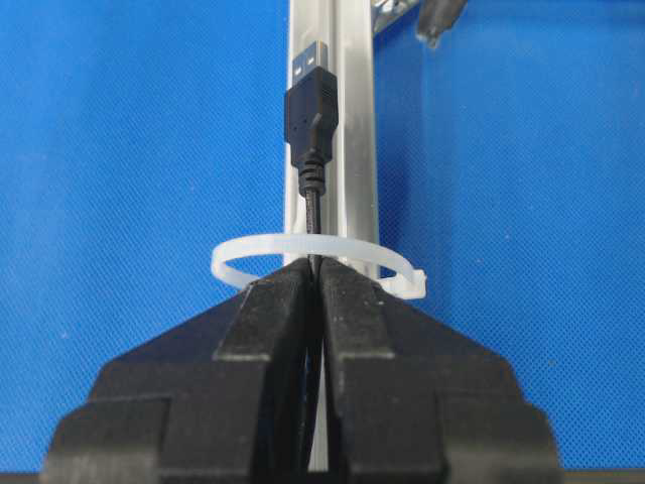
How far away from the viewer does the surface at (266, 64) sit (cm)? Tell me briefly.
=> The z-distance from the camera to the surface at (266, 64) is 25.8 centimetres.
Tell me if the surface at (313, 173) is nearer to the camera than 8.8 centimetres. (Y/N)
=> N.
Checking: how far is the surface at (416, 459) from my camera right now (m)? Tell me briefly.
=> Relative to the camera, the surface at (416, 459) sits at a depth of 0.067 metres.
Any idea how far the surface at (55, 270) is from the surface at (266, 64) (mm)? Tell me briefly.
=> A string stretched from the surface at (55, 270) to the surface at (266, 64) would measure 112 millimetres.
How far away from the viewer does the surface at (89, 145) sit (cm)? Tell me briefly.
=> The depth of the surface at (89, 145) is 24.4 centimetres.
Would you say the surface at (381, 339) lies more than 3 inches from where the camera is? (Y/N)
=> Y.
